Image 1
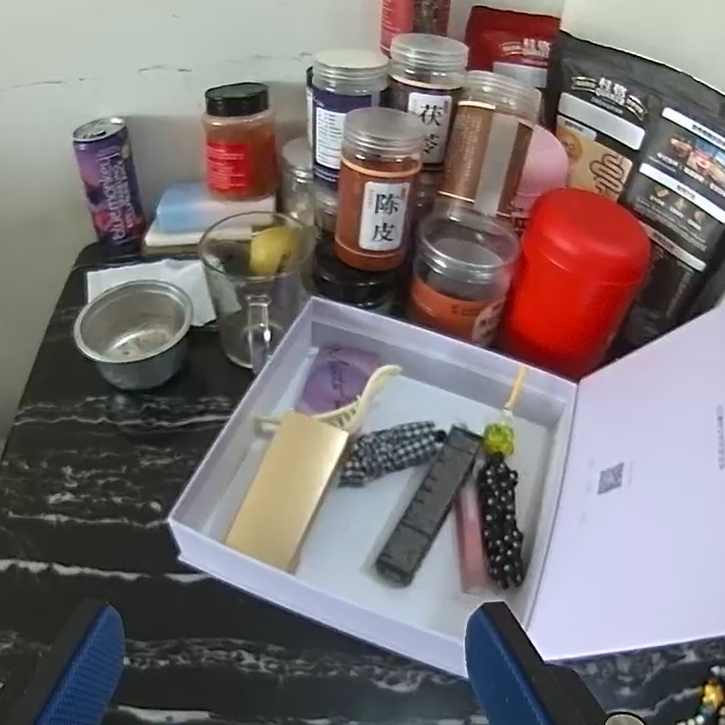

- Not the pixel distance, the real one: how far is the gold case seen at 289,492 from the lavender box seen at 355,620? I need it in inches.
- 3.5 inches
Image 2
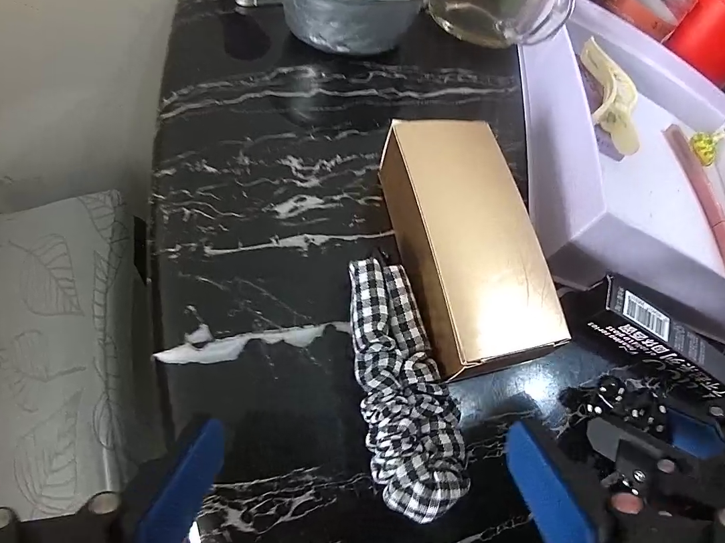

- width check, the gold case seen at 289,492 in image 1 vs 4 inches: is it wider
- no
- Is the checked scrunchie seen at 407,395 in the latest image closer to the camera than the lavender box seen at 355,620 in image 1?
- yes
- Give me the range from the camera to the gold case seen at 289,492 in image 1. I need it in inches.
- 14.2 inches
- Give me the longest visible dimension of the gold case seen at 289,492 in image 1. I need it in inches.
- 3.8 inches
